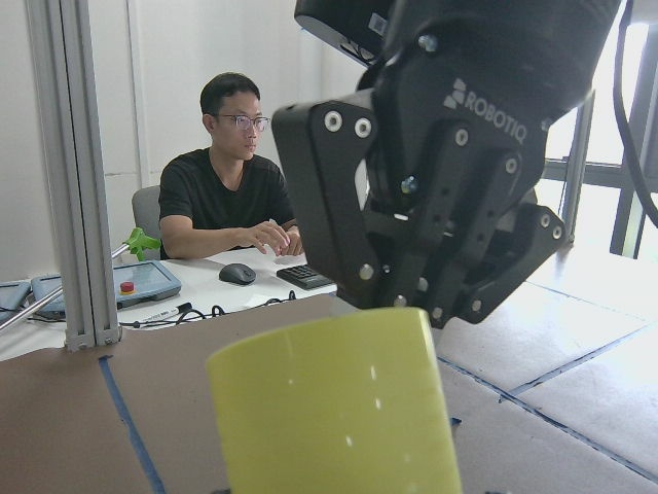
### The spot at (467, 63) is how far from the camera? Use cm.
15.2 centimeters, roughly.

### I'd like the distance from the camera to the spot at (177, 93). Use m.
It's 2.617 meters away.

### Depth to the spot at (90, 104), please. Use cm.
The spot at (90, 104) sits about 59.5 centimeters away.

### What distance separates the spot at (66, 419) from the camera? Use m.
Depth: 0.516 meters.

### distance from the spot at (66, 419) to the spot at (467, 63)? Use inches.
Estimated: 21.5 inches.

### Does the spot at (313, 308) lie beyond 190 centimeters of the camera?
No

